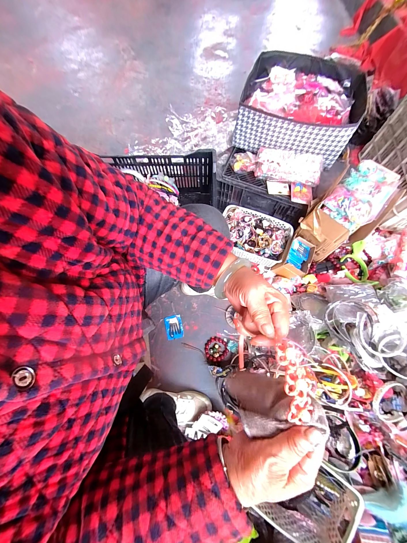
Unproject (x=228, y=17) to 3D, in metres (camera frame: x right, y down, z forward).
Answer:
(0.212, -2.131, 1.641)

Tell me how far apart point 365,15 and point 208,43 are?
112.9 centimetres

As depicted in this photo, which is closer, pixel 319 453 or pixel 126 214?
pixel 319 453

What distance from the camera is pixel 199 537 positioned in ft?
0.604

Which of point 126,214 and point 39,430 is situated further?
point 126,214

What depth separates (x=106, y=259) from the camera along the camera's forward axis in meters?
0.234

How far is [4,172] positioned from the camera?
0.121 meters

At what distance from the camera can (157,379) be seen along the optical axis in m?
0.704

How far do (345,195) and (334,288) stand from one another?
0.329 m

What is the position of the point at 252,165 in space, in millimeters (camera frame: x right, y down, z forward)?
(190, -410, 758)

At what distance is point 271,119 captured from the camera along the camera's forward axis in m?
0.655

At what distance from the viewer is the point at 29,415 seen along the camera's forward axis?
15.5 centimetres

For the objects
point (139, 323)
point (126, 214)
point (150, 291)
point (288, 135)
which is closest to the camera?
point (126, 214)

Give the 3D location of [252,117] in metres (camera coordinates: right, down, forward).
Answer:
(0.170, -0.539, 0.683)

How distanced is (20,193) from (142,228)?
0.172 metres

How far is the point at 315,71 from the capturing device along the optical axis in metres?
0.751

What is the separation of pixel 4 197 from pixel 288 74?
3.164ft

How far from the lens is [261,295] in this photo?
0.239 metres

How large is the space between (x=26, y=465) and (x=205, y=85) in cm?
189.7

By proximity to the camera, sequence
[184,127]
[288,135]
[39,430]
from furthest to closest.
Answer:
1. [184,127]
2. [288,135]
3. [39,430]

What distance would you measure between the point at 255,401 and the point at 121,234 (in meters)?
0.276

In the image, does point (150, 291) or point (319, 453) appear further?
point (150, 291)

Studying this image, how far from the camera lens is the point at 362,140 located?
3.818 ft
